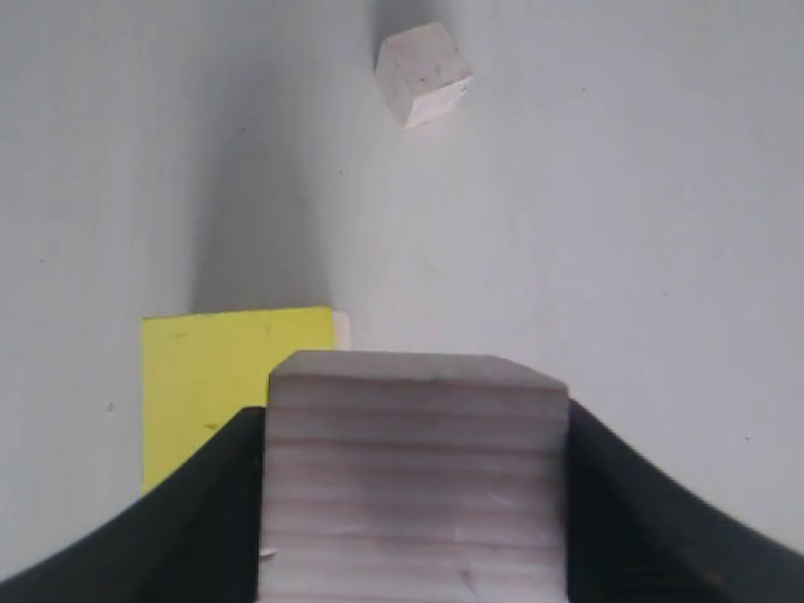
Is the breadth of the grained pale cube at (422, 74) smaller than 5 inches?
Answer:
Yep
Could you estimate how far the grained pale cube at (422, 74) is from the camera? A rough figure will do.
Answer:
The grained pale cube at (422, 74) appears at a camera distance of 14 inches.
